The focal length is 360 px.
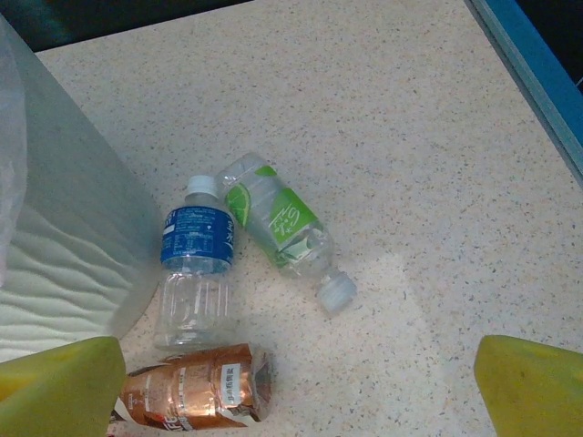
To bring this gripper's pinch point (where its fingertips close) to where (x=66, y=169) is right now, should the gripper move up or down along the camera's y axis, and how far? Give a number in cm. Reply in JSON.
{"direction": "up", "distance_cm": 6.7}

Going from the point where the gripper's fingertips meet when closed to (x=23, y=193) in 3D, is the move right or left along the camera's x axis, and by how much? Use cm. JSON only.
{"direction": "left", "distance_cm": 12.0}

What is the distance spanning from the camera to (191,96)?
1.464 feet

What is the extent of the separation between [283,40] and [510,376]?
481 millimetres

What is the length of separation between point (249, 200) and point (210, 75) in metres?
0.232

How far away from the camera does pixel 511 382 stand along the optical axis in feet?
0.260

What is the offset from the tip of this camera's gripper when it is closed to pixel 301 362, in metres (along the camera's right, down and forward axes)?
(0.006, 0.089, 0.219)

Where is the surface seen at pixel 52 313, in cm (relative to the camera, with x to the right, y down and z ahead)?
(-15.8, 6.0, 23.1)

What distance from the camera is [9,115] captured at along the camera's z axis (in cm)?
16.1

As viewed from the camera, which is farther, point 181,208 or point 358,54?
point 358,54

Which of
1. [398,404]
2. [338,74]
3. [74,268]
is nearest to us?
[74,268]

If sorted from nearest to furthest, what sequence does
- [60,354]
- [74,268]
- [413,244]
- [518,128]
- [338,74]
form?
[60,354], [74,268], [413,244], [518,128], [338,74]

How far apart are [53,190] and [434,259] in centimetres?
30.7

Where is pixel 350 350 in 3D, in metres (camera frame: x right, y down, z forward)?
(0.050, 0.112, 0.312)

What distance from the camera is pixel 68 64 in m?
0.492

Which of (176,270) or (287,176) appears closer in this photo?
(176,270)

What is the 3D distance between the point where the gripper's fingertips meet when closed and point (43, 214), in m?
0.178

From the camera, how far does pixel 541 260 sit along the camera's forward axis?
12.84 inches

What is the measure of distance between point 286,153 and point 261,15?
0.233m

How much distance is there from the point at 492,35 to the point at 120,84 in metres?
0.488

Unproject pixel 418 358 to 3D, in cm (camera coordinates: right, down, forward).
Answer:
(10.8, 11.7, 30.5)

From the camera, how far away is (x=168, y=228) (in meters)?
0.313

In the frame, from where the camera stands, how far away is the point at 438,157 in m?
0.378

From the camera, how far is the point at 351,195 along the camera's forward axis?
0.371 metres

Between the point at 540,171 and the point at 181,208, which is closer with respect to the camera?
the point at 181,208

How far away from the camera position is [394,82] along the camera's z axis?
0.423 metres
